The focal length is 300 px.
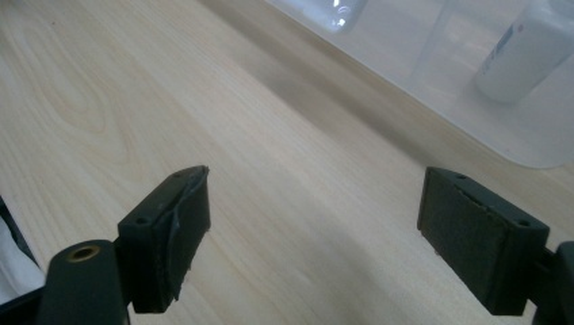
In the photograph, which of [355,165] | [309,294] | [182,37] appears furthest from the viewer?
[182,37]

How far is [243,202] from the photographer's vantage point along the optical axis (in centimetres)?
15.7

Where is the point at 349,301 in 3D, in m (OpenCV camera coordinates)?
(0.029, 0.064, 0.135)

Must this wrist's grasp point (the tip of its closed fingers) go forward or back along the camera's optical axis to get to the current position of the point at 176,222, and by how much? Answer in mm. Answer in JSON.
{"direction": "back", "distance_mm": 40}

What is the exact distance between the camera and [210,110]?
0.183 meters

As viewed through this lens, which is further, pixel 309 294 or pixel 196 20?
pixel 196 20

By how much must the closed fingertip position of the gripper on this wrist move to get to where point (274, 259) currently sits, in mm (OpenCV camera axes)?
(-15, 41, 32)

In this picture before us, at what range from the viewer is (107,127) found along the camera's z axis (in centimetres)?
18.0

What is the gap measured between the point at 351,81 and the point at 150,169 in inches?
5.22

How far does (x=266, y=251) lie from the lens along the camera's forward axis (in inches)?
5.74

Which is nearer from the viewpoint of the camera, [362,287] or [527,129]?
[362,287]

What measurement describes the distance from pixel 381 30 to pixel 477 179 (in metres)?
0.118

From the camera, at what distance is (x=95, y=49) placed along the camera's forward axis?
0.685 feet

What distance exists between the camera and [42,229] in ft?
0.509

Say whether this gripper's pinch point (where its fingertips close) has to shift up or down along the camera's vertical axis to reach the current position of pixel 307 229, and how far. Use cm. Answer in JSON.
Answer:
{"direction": "down", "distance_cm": 2.8}

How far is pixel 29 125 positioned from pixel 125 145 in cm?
6.8

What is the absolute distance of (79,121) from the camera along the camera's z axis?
0.183 m

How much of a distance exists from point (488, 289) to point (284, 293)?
8.9 centimetres

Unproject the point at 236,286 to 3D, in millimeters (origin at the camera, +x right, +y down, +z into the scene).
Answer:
(-24, 59, 140)

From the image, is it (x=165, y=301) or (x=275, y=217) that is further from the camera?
(x=275, y=217)

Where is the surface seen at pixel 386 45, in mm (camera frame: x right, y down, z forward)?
(68, -80, 200)

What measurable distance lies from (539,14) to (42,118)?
0.913ft

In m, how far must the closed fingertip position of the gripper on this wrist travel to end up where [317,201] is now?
0.046

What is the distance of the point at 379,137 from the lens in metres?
0.170

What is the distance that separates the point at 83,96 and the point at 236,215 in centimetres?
13.4

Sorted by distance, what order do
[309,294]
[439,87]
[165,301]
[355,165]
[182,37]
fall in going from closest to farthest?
[165,301], [309,294], [355,165], [439,87], [182,37]

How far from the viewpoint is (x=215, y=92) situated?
0.617ft
